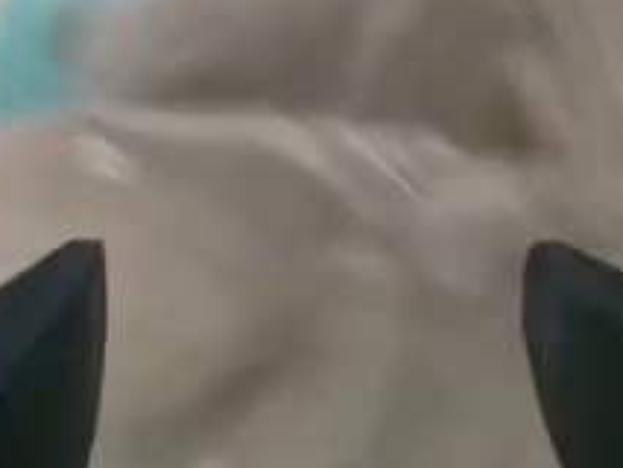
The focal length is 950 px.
Depth check: which is nearer the camera, the spot at pixel column 504, row 454 or the spot at pixel column 612, row 361?
the spot at pixel column 612, row 361
How far away does the spot at pixel column 16, row 440 sit from the point where this was shot (inches)? Roughly is fine.
3 inches
How far off is the spot at pixel column 30, row 367 from whoever took this picture (inches)? Roughly is fine.
3 inches
How much deeper does the spot at pixel column 124, row 446 sit in the image than the spot at pixel column 42, row 431 (inches)? Roughly is fine.
6 inches
Roughly how far is the spot at pixel column 30, row 367 from the spot at pixel column 124, row 446 in the actual scene (inches)? Roughly is fine.
6 inches
Q: distance between the spot at pixel column 42, row 431 and the spot at pixel column 504, row 454 (inches)? Roughly is fine.
7 inches
Between the spot at pixel column 612, row 361 and the spot at pixel column 16, row 440, what's the distance (inches)? Roughly is fine.
2 inches
